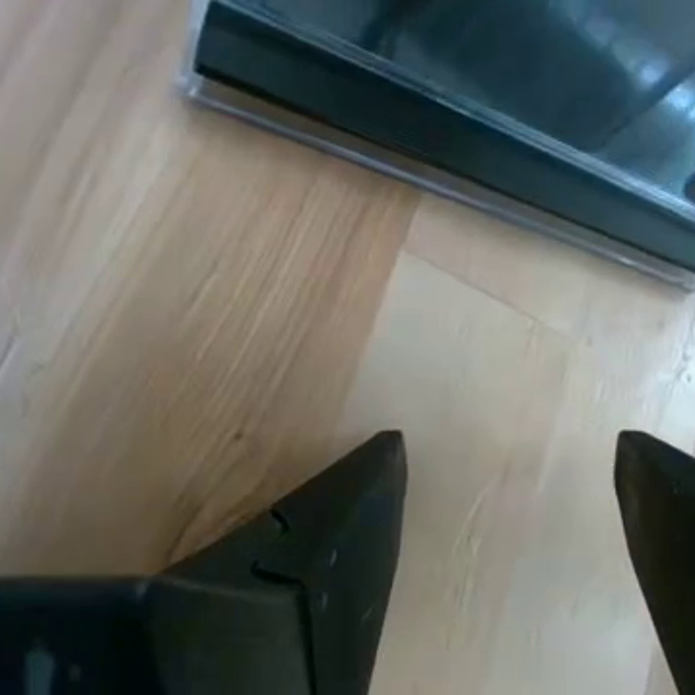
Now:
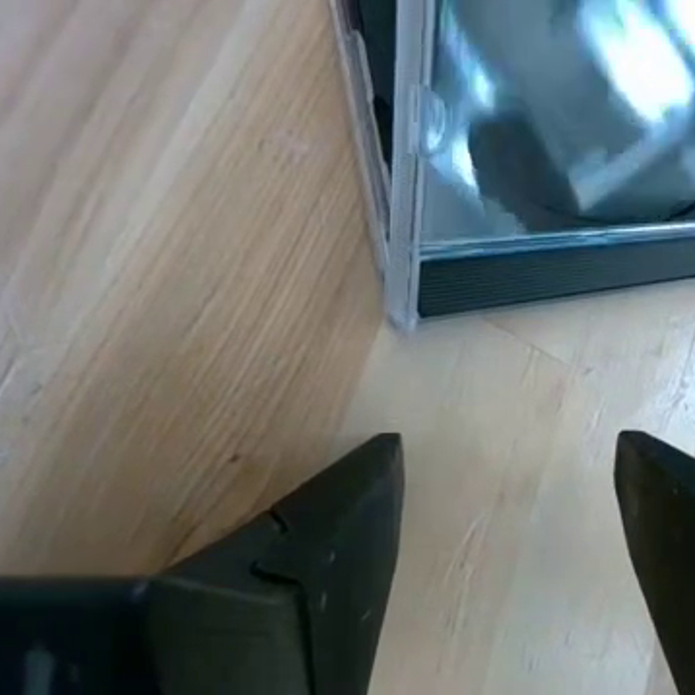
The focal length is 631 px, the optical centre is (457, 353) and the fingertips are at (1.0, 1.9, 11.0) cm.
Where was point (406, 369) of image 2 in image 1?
[410, 343]
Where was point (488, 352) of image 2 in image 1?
[490, 325]
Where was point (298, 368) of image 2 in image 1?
[301, 345]
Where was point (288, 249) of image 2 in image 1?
[287, 223]
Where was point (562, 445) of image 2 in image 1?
[566, 417]
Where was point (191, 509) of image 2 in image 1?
[195, 488]
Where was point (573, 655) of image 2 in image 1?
[579, 625]
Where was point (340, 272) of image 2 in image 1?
[341, 246]
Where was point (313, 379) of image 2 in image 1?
[316, 356]
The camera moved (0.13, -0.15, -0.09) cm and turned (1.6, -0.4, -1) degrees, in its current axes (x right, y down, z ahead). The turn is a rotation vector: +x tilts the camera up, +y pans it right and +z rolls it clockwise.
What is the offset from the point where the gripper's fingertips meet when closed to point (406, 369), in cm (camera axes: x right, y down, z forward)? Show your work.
Same point in image 1: (410, 343)
Lens distortion: small
Corrected for the turn = (410, 343) rotated by (-1.6, 0.4, 1) degrees = (414, 360)
Disparity in y = 360 - 369 = -9 px, too small to triangulate
Depth by eye ≈ 11.4 cm
Right of the camera = (x - centre x) × depth / focal length = (406 - 457) × 11.4 / 631 = -0.9 cm
Down from the camera = (y - centre y) × depth / focal length = (369 - 353) × 11.4 / 631 = 0.3 cm
From the fingertips = (right, down, depth) - fingertips = (-0.9, 0.3, 11.4) - (1.0, 1.9, 11.0) = (-1.9, -1.6, 0.4) cm
Between the fingers? maybe
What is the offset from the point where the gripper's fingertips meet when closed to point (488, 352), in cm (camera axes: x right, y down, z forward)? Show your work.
Same point in image 1: (490, 325)
Lens distortion: small
Corrected for the turn = (490, 325) rotated by (-1.6, 0.4, 1) degrees = (495, 343)
Disparity in y = 343 - 352 = -9 px, too small to triangulate
Depth by eye ≈ 12.4 cm
Right of the camera = (x - centre x) × depth / focal length = (488 - 457) × 12.4 / 631 = 0.6 cm
Down from the camera = (y - centre y) × depth / focal length = (352 - 353) × 12.4 / 631 = 0.0 cm
From the fingertips = (right, down, depth) - fingertips = (0.6, 0.0, 12.4) - (1.0, 1.9, 11.0) = (-0.4, -1.9, 1.4) cm
Between the fingers? no
